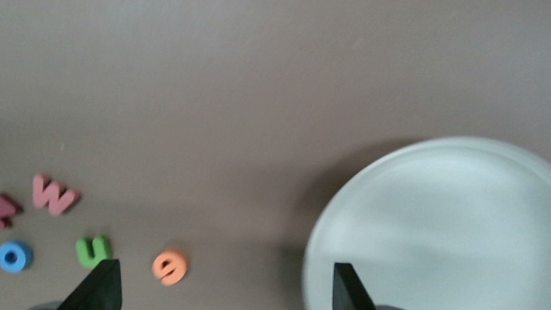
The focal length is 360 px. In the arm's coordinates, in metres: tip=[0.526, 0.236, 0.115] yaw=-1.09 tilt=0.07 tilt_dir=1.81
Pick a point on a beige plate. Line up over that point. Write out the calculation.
Beige plate: pixel (439, 231)
Spot straight below the gripper: (249, 201)
Gap right in the image ≈ 0.142 m
Gap up in the image ≈ -0.022 m
Image right, in the arm's axes = (cos(yaw), sin(yaw)) = (cos(-1.09), sin(-1.09)) = (0.462, -0.887)
Image up, in the arm's axes = (-sin(yaw), cos(yaw)) = (0.887, 0.462)
Move = gap right * image right + gap up * image up = 0.142 * (0.462, -0.887) + (-0.022) * (0.887, 0.462) = (0.046, -0.136) m
New position = tip + move = (0.526, 0.236) + (0.046, -0.136) = (0.572, 0.100) m
Distance to move = sqrt(0.046^2 + (-0.136)^2) = 0.144 m
Lined up to begin with (within 0.02 m)? 0.144 >= 0.02, so no
